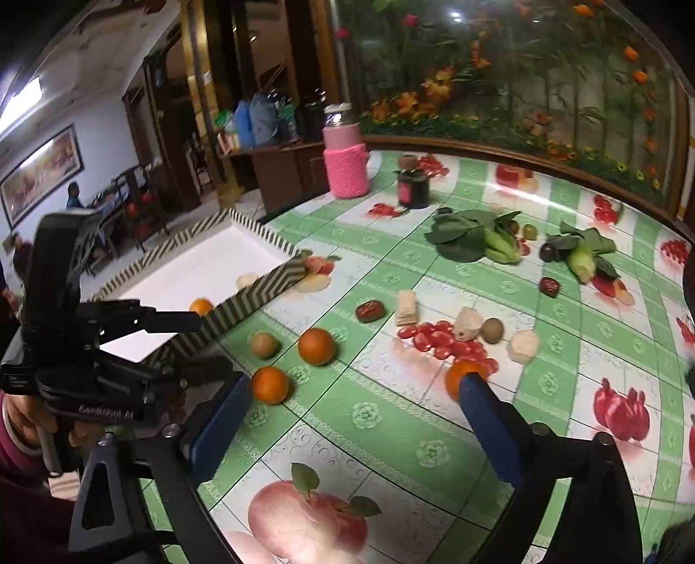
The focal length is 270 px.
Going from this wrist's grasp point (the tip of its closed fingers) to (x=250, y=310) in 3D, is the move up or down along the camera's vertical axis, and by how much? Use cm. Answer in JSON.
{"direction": "up", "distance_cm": 2.3}

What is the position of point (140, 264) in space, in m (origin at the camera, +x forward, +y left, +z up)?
(0.327, 0.344, 0.055)

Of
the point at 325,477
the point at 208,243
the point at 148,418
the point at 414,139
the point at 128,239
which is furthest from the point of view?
the point at 128,239

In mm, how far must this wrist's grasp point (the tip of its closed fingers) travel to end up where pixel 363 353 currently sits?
102

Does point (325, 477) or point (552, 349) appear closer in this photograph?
point (325, 477)

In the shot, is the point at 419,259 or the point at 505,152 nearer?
the point at 419,259

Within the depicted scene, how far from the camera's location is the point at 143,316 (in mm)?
168

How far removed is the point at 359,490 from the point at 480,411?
113 mm

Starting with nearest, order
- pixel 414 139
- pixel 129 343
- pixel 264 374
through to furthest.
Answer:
pixel 264 374
pixel 129 343
pixel 414 139

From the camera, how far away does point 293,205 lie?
492 millimetres

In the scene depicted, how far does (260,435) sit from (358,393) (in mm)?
86

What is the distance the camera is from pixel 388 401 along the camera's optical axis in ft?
0.637

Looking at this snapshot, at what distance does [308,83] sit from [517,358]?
5.681 feet

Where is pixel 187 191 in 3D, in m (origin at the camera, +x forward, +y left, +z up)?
(3.052, 2.375, 1.523)

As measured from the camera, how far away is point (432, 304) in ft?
0.869

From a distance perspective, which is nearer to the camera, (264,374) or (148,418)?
(148,418)

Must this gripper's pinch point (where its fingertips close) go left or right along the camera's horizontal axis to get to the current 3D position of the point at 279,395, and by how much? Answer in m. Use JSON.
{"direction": "left", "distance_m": 0.058}

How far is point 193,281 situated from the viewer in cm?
33.0

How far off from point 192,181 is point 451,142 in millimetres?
3599

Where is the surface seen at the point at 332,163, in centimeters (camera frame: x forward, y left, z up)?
(45.3, 4.1, 25.3)

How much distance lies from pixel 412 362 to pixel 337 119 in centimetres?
42.9

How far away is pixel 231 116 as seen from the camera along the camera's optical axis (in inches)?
56.01

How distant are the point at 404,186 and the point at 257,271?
0.902 ft

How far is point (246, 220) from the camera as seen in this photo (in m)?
0.375

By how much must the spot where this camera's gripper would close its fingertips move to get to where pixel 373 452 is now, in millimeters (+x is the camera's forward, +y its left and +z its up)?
(36, -12, -71)

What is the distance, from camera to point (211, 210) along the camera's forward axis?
114.98 inches

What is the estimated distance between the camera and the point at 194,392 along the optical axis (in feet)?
0.684
